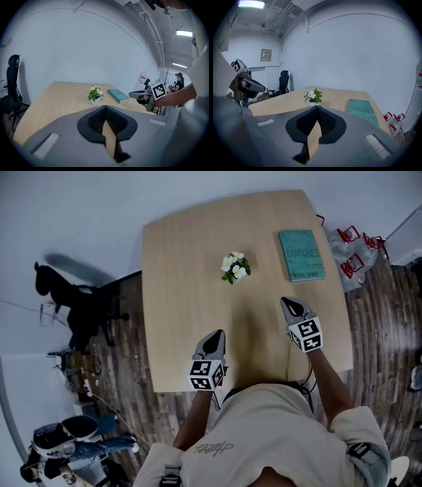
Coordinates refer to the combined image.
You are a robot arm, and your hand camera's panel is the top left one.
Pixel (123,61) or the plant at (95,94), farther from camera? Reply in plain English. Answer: Seen from the camera, of pixel (123,61) and the plant at (95,94) the further one is pixel (123,61).
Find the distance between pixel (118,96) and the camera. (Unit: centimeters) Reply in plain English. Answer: The camera sees pixel (118,96) at a depth of 49 centimeters.
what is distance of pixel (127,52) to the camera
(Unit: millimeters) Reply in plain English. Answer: From the viewpoint of this photo, pixel (127,52) is 1034 millimeters away.
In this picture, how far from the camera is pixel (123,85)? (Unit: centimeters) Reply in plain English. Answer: Pixel (123,85) lies at roughly 132 centimeters from the camera.
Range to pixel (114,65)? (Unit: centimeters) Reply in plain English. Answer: From the lens, pixel (114,65) is about 99 centimeters away.
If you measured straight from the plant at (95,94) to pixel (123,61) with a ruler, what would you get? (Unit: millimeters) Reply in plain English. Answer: The vector from the plant at (95,94) to pixel (123,61) has a length of 1062 millimeters.
